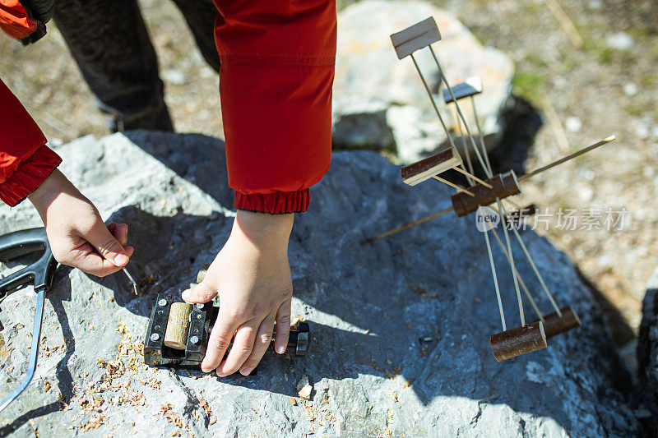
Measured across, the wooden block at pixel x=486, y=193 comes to 2.4 cm.
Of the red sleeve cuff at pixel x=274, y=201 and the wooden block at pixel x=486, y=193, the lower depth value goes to the red sleeve cuff.
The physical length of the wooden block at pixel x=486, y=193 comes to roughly 8.0 cm.
